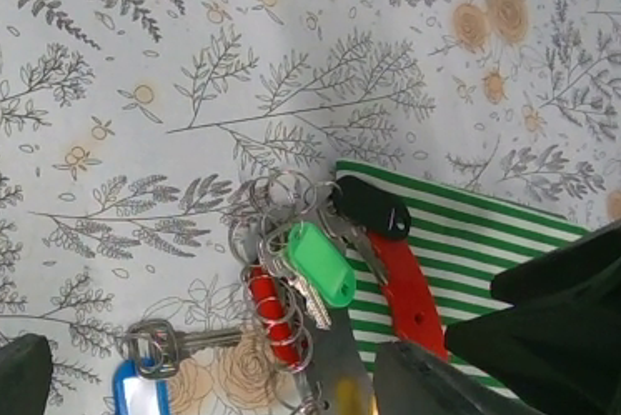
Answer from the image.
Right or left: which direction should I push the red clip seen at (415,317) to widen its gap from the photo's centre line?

Right.

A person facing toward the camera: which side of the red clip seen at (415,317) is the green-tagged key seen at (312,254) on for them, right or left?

Right.

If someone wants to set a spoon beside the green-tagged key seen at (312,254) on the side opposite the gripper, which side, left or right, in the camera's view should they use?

Right.

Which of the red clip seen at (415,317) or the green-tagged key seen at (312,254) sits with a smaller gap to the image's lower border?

The red clip.

